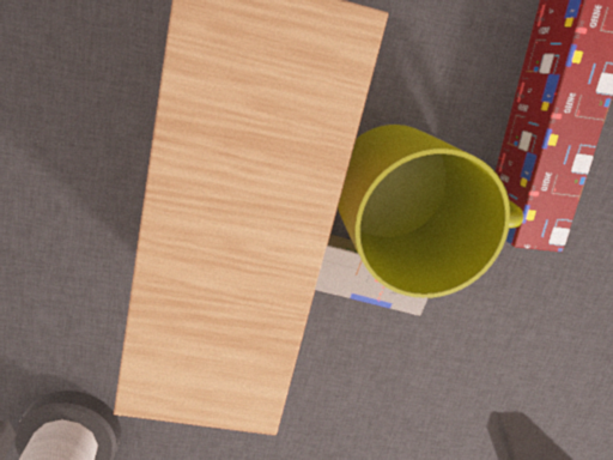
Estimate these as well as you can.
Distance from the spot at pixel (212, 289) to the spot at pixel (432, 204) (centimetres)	24 cm
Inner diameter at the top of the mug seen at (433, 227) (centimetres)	9 cm
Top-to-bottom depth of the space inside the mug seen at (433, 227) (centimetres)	11 cm
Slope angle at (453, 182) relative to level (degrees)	89 deg
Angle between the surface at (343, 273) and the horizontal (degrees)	0 deg
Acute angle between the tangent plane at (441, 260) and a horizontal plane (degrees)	90 deg
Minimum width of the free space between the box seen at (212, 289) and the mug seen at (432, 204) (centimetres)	3 cm
